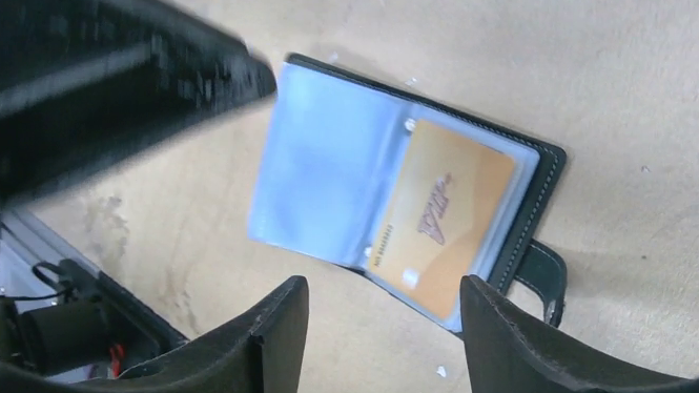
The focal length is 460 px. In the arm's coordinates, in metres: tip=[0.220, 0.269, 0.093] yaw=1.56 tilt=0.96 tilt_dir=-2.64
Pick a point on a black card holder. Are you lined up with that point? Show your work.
Black card holder: pixel (529, 264)
Where the gripper would land if lowered straight down: (479, 256)
Offset right in the picture: about 0.021 m
Offset up in the picture: about -0.003 m
Picture right, in the arm's axes = (cos(yaw), sin(yaw)) = (cos(1.56), sin(1.56)) = (0.011, 1.000)
Picture up, in the arm's axes = (-sin(yaw), cos(yaw)) = (-1.000, 0.011)
Move = offset right * picture right + offset up * picture up = 0.021 * (0.011, 1.000) + (-0.003) * (-1.000, 0.011) = (0.003, 0.021) m
New position = tip + move = (0.220, 0.269) + (0.003, 0.021) = (0.223, 0.290) m
Distance to move = sqrt(0.003^2 + 0.021^2) = 0.021 m
Lined up (within 0.02 m)? 0.021 >= 0.02, so no
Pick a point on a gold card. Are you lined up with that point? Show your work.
Gold card: pixel (455, 174)
Where the gripper would land if lowered straight down: (479, 256)
Offset right in the picture: about -0.011 m
Offset up in the picture: about 0.038 m
Picture right, in the arm's axes = (cos(yaw), sin(yaw)) = (cos(1.56), sin(1.56)) = (0.011, 1.000)
Picture up, in the arm's axes = (-sin(yaw), cos(yaw)) = (-1.000, 0.011)
Move = offset right * picture right + offset up * picture up = -0.011 * (0.011, 1.000) + 0.038 * (-1.000, 0.011) = (-0.038, -0.011) m
New position = tip + move = (0.220, 0.269) + (-0.038, -0.011) = (0.182, 0.258) m
Distance to move = sqrt((-0.038)^2 + (-0.011)^2) = 0.040 m
Lined up (within 0.02 m)? 0.040 >= 0.02, so no
